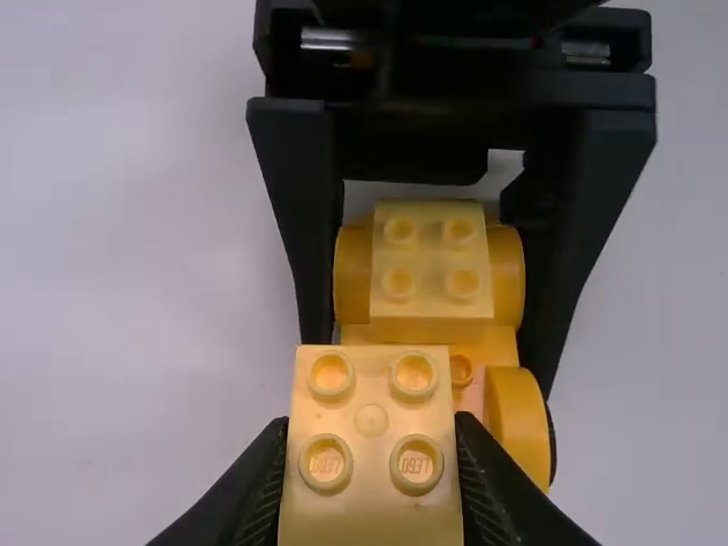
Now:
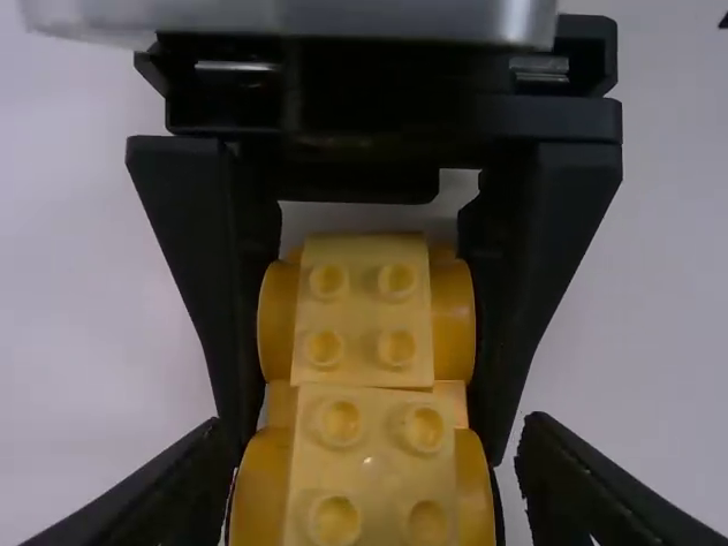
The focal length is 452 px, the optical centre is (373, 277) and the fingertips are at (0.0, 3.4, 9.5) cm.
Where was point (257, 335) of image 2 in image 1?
[333, 284]
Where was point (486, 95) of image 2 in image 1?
[542, 70]
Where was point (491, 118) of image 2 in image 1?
[546, 88]
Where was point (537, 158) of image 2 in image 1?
[583, 123]
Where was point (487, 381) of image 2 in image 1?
[537, 321]
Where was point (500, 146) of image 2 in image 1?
[551, 117]
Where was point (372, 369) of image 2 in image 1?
[440, 302]
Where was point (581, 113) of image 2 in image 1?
[622, 85]
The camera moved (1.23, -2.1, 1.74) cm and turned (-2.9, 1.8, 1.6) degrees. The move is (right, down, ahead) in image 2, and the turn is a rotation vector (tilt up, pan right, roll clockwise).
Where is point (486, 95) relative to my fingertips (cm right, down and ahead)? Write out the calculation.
Match in image 1: (542, 70)
Lens distortion: small
With the camera's turn undone = (542, 70) rotated by (2.9, -1.8, -1.6) degrees = (524, 40)
Parallax in y = 40 - 95 = -55 px
Pixels from centre = 40 - 277 = -237 px
Depth = (focal length * move down - pixels from centre * move ahead) / parallax = (452 * (-2.1) - (-237) * 1.74) / (-55) = (-949.2 - (-412.38)) / (-55) = -536.82 / (-55) = 9.8 cm
Right of the camera = (x - centre x) * depth / focal length = (486 - 373) * 9.8 / 452 = 2.5 cm
Down from the camera = (y - centre y) * depth / focal length = (95 - 277) * 9.8 / 452 = -3.9 cm
From the fingertips = (right, down, depth) - fingertips = (2.5, -3.9, 9.8) - (0.0, 3.4, 9.5) = (2.5, -7.3, 0.3) cm
Between the fingers? no
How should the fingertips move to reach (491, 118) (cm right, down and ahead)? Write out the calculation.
Match in image 1: (546, 88)
Lens distortion: small
With the camera's turn undone = (546, 88) rotated by (2.9, -1.8, -1.6) degrees = (528, 58)
Parallax in y = 58 - 118 = -60 px
Pixels from centre = 58 - 277 = -219 px
Depth = (focal length * move down - pixels from centre * move ahead) / parallax = (452 * (-2.1) - (-219) * 1.74) / (-60) = (-949.2 - (-381.06)) / (-60) = -568.14 / (-60) = 9.5 cm
Right of the camera = (x - centre x) * depth / focal length = (491 - 373) * 9.5 / 452 = 2.5 cm
Down from the camera = (y - centre y) * depth / focal length = (118 - 277) * 9.5 / 452 = -3.3 cm
From the fingertips = (right, down, depth) - fingertips = (2.5, -3.3, 9.5) - (0.0, 3.4, 9.5) = (2.5, -6.7, 0.0) cm
Between the fingers? no
